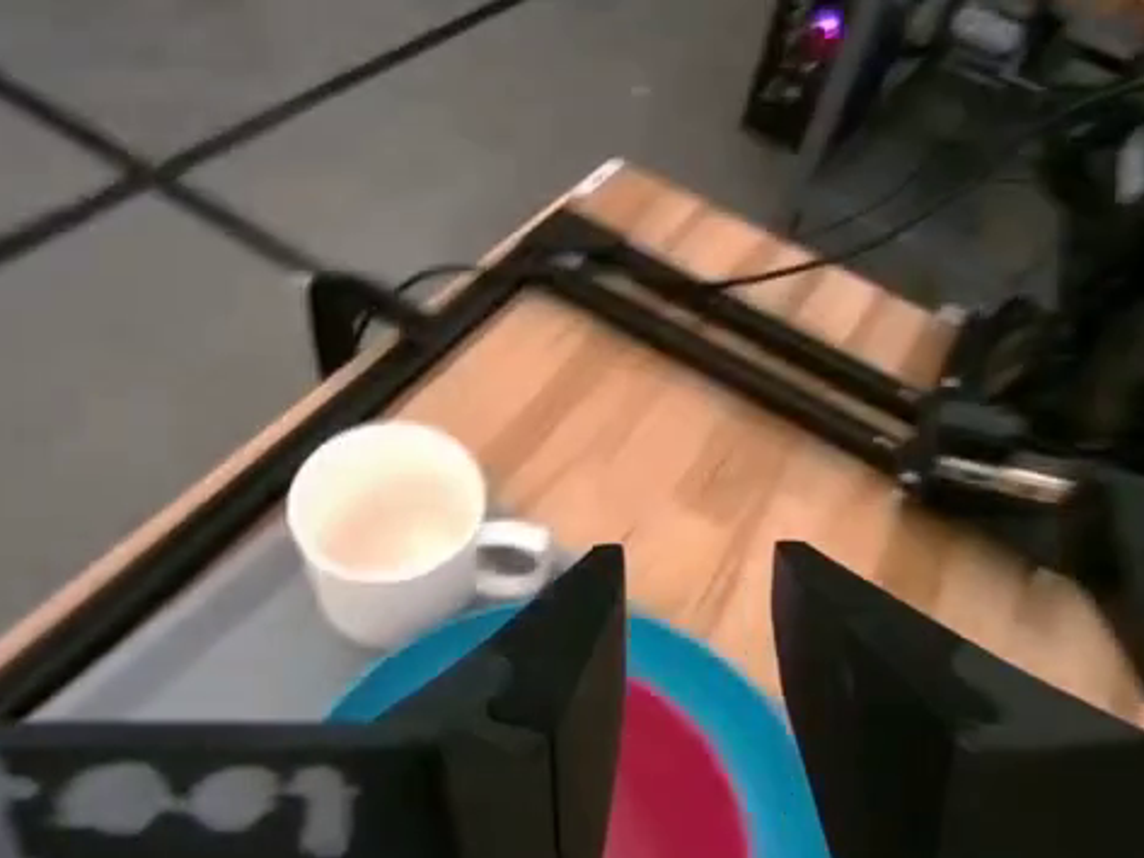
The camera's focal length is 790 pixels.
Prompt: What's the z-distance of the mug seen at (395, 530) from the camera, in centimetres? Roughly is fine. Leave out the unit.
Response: 35

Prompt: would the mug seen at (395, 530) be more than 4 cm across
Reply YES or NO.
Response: YES.

